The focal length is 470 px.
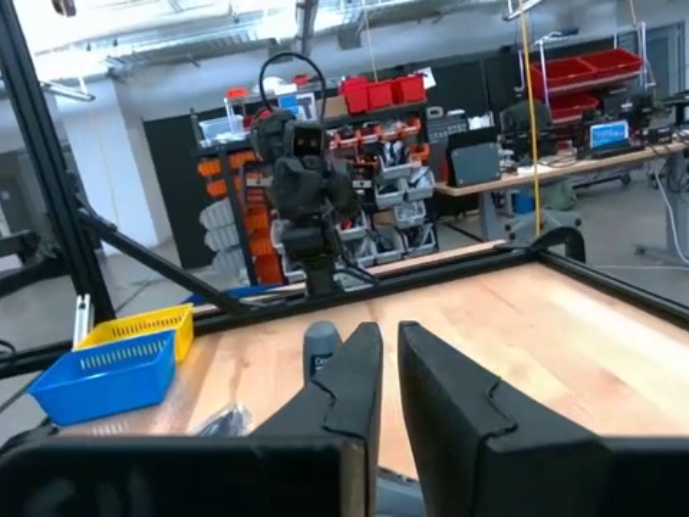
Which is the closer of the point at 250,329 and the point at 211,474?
the point at 211,474

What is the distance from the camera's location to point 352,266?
809 millimetres

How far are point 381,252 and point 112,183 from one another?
3648 mm

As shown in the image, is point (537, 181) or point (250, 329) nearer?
point (250, 329)

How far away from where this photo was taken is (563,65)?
4556 millimetres

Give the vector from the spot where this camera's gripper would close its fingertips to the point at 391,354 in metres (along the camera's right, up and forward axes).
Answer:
(0.047, -0.097, 0.456)

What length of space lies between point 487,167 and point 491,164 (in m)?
0.03

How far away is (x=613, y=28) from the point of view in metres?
4.66

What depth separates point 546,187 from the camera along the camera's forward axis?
3.59 metres

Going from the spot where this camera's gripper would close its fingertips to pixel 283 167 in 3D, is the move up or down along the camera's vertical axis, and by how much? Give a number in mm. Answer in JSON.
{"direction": "up", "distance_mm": 129}

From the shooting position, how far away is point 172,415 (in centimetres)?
51.7

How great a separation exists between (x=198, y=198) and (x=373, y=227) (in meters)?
2.51

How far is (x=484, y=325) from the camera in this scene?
59.0 centimetres

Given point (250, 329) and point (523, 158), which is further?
point (523, 158)

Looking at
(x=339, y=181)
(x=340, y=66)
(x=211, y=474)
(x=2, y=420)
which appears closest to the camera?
(x=211, y=474)

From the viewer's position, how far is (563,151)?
2.88 meters

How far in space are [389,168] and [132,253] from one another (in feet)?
5.60

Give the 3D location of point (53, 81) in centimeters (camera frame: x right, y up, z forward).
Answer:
(-287.8, 175.6, 455.8)

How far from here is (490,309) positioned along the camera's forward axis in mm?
637

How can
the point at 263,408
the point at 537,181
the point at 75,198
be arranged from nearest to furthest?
the point at 263,408 → the point at 75,198 → the point at 537,181

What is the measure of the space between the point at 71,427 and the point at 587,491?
0.62m

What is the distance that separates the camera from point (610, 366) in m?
0.45

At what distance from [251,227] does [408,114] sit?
1119mm

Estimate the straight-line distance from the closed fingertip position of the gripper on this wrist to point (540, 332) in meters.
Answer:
0.49

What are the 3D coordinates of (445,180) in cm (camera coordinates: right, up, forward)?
(52.9, 40.9, 243.9)

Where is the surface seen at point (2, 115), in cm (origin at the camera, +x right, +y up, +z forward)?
(-332.2, 138.7, 445.7)

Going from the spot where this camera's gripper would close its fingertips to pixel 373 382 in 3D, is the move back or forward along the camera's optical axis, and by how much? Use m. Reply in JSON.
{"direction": "back", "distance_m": 0.034}
